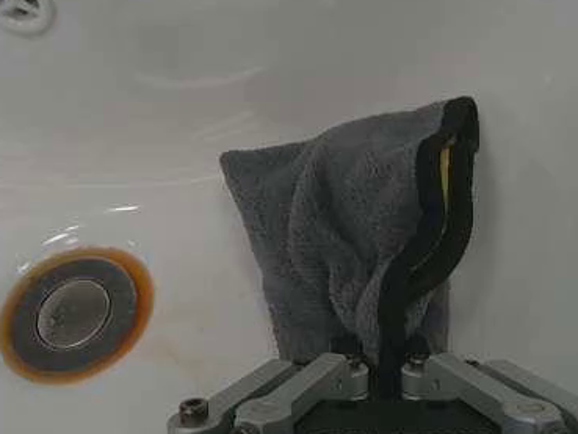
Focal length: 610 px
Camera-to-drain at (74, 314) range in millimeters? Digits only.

283

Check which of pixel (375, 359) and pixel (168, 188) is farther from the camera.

pixel (168, 188)

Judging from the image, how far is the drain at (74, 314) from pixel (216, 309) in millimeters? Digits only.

66

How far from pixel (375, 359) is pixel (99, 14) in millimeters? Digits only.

166

